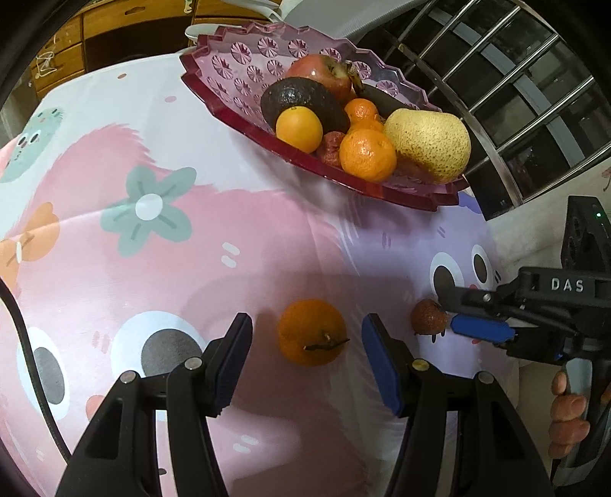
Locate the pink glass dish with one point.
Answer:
(244, 64)

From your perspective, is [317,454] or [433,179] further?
[433,179]

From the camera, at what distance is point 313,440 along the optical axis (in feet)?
0.41

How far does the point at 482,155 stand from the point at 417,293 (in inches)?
16.15

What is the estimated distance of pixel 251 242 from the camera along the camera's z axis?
0.15 m

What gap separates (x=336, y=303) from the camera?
6.36 inches

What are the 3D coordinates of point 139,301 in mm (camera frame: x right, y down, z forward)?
(-100, 25, 116)

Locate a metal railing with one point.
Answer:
(503, 90)

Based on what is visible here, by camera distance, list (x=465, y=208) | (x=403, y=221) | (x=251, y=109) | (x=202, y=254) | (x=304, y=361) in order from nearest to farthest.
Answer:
1. (x=304, y=361)
2. (x=202, y=254)
3. (x=251, y=109)
4. (x=403, y=221)
5. (x=465, y=208)

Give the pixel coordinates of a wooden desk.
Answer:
(61, 50)

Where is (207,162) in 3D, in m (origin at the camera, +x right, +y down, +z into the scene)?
(-0.074, -0.075, 0.160)

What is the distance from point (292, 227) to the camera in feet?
0.55

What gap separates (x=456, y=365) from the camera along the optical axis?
0.614 feet

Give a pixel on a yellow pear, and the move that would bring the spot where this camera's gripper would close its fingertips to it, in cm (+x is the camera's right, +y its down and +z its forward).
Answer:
(429,143), offset (8.3, -11.1, -0.5)

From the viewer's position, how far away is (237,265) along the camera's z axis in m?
0.15

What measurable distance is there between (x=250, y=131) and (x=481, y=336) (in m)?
0.21

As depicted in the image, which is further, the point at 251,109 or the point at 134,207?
the point at 251,109

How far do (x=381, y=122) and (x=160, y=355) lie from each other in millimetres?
254

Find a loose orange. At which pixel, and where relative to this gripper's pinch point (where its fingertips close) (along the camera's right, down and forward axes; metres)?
(311, 332), offset (0.004, 0.002, -0.014)

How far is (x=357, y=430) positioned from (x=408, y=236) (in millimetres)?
176

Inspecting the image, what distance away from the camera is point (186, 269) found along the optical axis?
0.13m

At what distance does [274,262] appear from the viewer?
0.508ft
